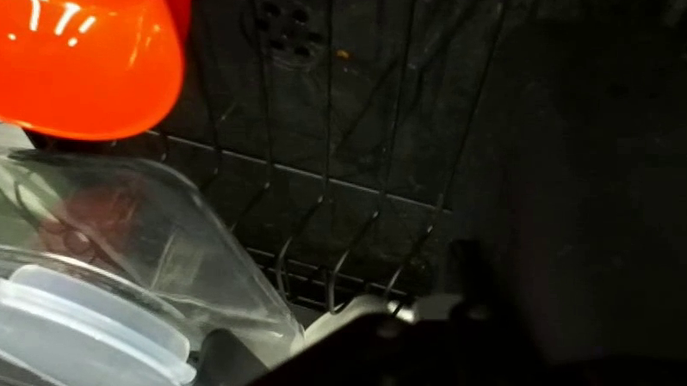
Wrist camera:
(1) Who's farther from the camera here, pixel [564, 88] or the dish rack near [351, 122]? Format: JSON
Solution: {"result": "dish rack near [351, 122]"}
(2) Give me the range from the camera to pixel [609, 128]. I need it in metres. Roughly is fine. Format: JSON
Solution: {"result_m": 0.13}
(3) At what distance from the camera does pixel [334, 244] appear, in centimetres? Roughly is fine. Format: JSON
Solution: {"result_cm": 36}
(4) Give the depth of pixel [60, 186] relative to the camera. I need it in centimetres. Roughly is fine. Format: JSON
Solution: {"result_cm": 23}
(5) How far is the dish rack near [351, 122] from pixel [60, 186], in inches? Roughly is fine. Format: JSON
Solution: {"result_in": 5}
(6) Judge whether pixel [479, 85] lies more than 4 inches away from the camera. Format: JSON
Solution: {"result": true}
